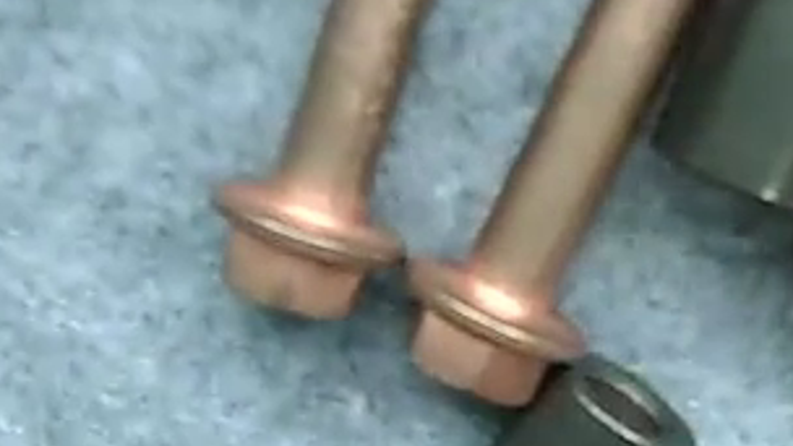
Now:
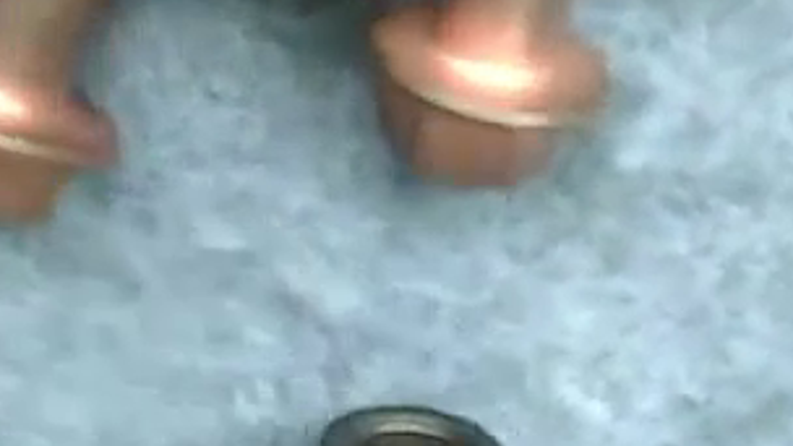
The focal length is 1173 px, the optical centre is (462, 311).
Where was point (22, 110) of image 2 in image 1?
[523, 313]
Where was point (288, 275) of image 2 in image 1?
out of view
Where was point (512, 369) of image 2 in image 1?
out of view
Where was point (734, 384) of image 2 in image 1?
out of view
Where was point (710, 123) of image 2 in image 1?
out of view
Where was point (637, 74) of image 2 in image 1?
out of view
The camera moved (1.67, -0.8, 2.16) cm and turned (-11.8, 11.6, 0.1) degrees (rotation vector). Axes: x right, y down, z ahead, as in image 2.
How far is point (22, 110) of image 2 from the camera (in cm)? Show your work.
Same point in image 1: (523, 313)
Lens distortion: small
Without the rotation = (523, 313) rotated by (11.8, -11.6, -0.1) degrees = (282, 66)
Shift in x = 282 − 22 = 260 px
Pixels from centre = 282 − 462 = -180 px
Depth = (focal length × move right − pixels from centre × move ahead) ÷ shift = (1173 × 1.67 − (-180) × 2.16) ÷ 260 = (1958.91 − (-388.8)) ÷ 260 = 2347.71 ÷ 260 = 9.0 cm
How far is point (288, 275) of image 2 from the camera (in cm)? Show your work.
Same point in image 1: out of view, so can't triangulate
Depth by eye ≈ 11.2 cm
